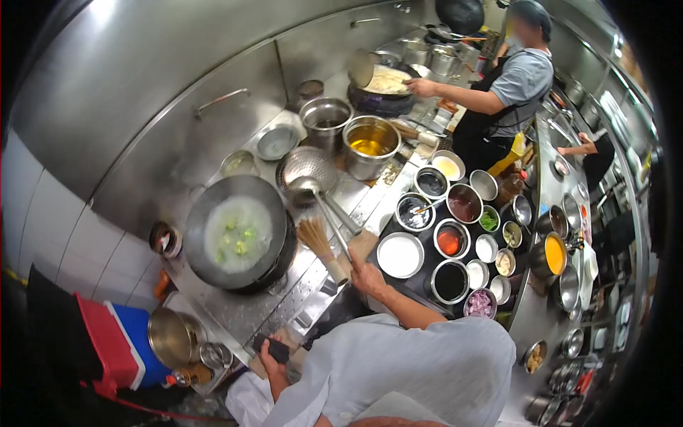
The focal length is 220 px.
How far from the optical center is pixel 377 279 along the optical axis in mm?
590

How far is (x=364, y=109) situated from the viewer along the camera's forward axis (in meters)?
1.122

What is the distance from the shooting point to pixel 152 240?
29.61 inches

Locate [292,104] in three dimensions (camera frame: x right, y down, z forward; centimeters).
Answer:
(-23.7, -58.5, 120.1)

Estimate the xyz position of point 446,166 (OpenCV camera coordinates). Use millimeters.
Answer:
(521, -166, 891)

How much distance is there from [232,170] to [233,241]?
0.381 metres

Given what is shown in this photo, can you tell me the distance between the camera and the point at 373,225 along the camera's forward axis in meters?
0.844

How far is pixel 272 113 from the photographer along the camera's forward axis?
1.150 m

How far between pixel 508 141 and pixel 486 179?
1.040ft

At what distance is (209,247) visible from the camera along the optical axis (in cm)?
73.2

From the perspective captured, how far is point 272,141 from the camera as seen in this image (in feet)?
3.441

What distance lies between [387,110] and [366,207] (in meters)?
0.607

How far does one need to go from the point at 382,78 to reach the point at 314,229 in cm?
96.2

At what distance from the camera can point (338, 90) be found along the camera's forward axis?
119.4 centimetres

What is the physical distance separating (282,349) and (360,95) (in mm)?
1226

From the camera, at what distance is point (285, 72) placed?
1.031m

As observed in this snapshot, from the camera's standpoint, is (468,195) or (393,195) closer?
(468,195)

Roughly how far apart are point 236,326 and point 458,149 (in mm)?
1446

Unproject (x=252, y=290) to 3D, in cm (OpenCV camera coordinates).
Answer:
(-32.0, 35.4, 79.2)
